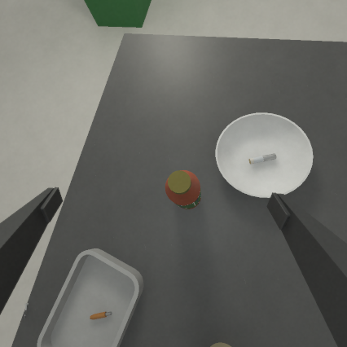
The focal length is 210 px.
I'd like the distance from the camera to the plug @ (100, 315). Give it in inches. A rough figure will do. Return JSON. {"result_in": 14}
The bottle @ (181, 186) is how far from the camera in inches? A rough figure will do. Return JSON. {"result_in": 11}
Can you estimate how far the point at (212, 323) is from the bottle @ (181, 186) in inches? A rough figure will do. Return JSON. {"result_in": 10}
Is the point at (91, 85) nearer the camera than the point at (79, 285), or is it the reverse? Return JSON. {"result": "point at (79, 285)"}
